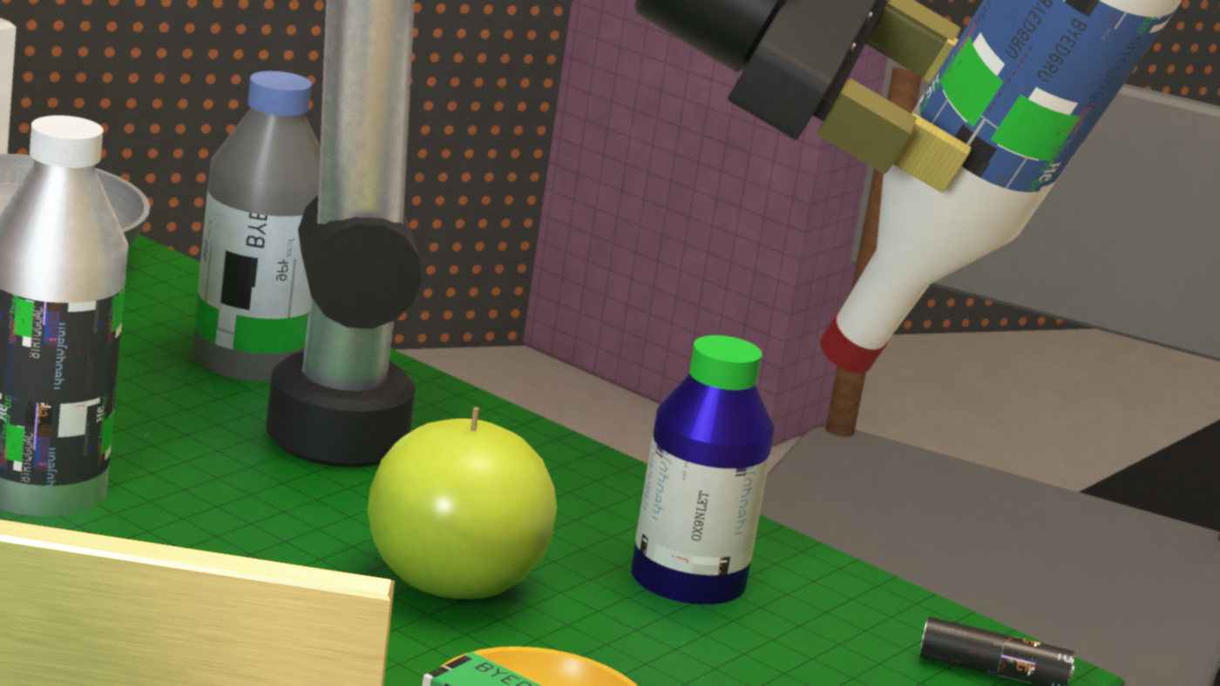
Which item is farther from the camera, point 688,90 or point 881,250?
point 688,90

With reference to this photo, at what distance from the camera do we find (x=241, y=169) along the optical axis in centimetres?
140.2

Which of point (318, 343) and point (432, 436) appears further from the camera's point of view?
point (318, 343)

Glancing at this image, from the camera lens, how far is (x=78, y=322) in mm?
1235

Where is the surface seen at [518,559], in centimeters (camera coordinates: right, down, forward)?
(-3.9, 9.2, 122.1)

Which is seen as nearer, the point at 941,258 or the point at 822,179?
the point at 941,258

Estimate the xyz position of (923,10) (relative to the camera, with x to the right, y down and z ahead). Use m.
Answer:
(0.154, -0.164, 1.415)

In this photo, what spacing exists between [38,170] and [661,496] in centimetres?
30.4

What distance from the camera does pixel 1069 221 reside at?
2.59m

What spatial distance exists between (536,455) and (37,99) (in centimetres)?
250.5

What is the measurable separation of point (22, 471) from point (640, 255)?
265.8 centimetres

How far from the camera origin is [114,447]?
52.83 inches

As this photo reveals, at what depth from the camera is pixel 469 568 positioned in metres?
1.21

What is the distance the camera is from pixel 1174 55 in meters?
4.31

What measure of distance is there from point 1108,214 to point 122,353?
1.33 meters

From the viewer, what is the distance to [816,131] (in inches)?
144.59

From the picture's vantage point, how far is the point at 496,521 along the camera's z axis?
1.21 m
